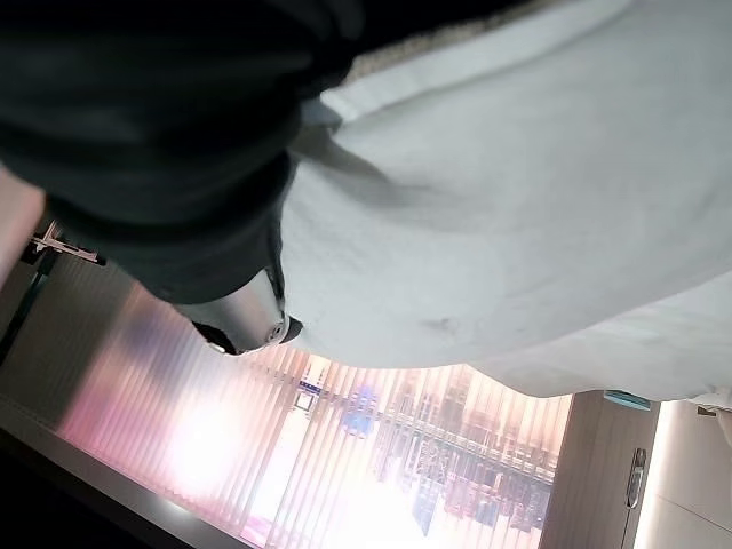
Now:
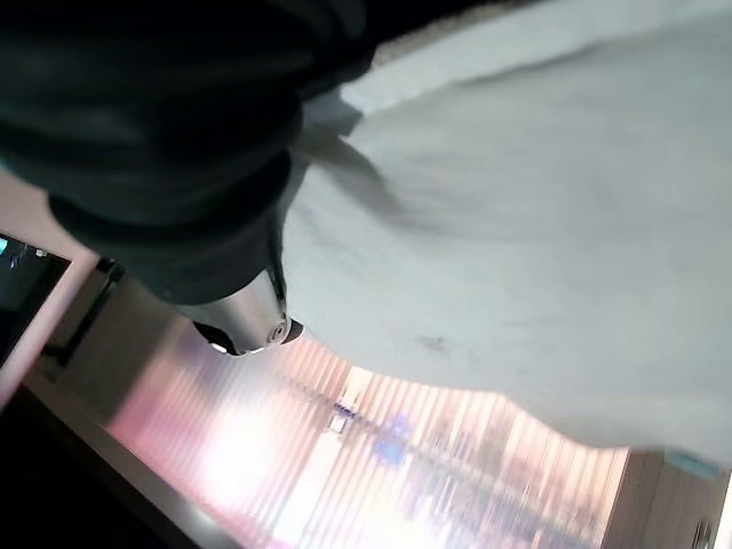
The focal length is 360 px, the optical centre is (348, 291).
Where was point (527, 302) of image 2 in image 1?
[465, 246]
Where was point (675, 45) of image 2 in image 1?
out of view
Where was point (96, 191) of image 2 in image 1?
on the gripper
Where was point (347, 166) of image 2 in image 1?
moved
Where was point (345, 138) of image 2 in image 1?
moved
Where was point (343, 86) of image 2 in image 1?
moved
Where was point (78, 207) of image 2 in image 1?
on the gripper
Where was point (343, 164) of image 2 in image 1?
moved
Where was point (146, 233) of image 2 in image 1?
on the gripper
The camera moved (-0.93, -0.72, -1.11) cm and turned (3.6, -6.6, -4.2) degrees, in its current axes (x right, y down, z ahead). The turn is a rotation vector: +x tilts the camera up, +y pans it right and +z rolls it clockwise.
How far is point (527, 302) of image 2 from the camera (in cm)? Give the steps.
Same point in image 1: (465, 246)
Lens distortion: small
Corrected for the turn = (465, 246) rotated by (-3.6, 6.6, 4.2) degrees = (514, 278)
Shift in y = 278 - 302 = -24 px
Pixels from centre = 278 - 291 = -13 px
Depth = (focal length × move down - pixels from centre × move ahead) / shift = (360 × (-0.72) - (-13) × (-1.11)) / (-24) = (-259.2 - 14.43) / (-24) = -273.63 / (-24) = 11.4 cm
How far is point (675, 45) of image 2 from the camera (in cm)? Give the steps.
Same point in image 1: out of view, so can't triangulate
Estimated depth ≈ 6.1 cm
